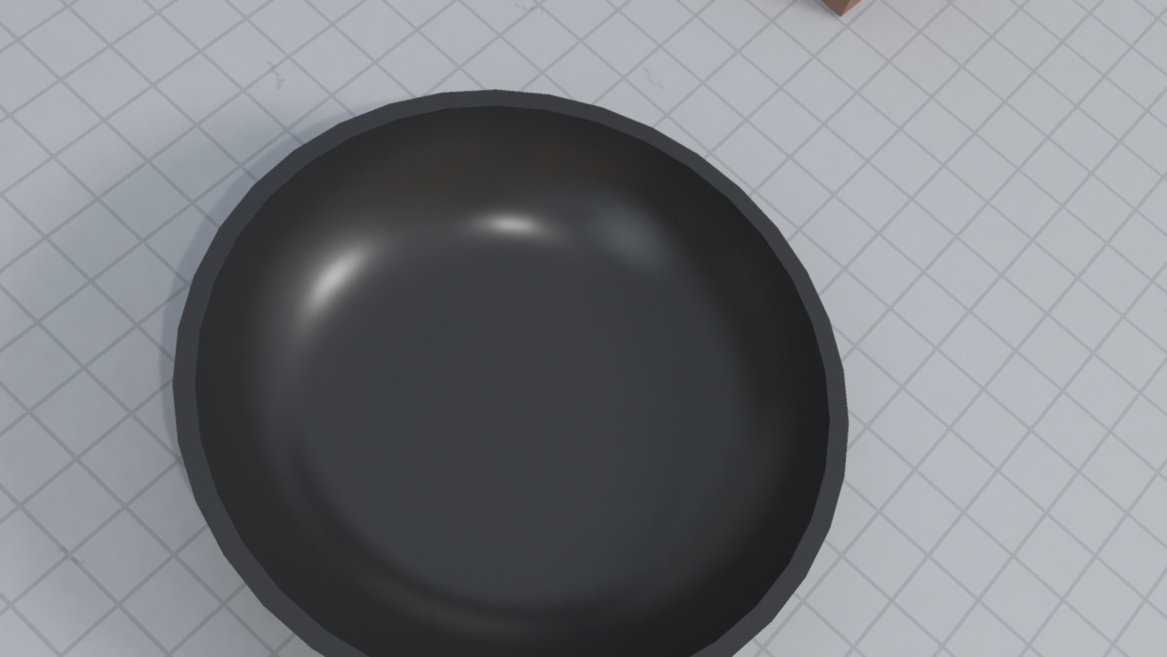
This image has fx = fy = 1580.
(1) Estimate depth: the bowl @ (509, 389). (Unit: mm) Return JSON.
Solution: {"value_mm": 247}
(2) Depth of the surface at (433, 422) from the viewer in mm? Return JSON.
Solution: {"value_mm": 242}
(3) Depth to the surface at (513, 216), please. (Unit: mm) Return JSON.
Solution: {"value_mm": 256}
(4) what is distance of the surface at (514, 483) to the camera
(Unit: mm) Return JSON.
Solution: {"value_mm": 241}
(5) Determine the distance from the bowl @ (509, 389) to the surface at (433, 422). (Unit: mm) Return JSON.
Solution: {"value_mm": 13}
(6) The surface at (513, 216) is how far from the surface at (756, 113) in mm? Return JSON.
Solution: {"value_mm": 55}
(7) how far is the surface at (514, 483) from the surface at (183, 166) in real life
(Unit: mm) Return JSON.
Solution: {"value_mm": 76}
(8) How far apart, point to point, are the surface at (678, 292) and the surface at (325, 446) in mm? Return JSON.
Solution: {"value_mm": 62}
